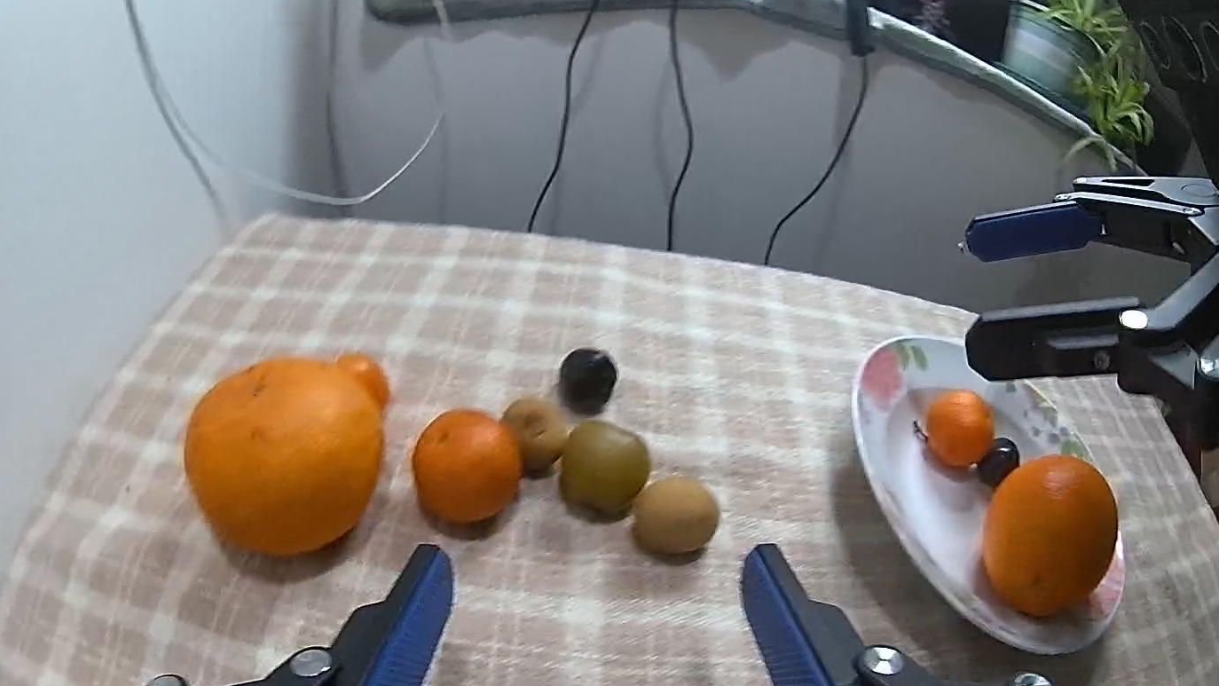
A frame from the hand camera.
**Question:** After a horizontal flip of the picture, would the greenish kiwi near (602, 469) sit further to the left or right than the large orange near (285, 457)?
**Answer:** left

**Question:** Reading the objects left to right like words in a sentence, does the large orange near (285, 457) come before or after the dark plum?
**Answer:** before

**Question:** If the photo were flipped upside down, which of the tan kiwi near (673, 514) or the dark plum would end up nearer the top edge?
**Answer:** the tan kiwi

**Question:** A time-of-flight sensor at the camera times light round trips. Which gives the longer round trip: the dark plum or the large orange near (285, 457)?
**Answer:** the dark plum

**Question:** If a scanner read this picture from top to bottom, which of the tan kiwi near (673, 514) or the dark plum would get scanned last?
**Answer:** the tan kiwi

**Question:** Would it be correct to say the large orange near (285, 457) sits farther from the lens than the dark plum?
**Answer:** no

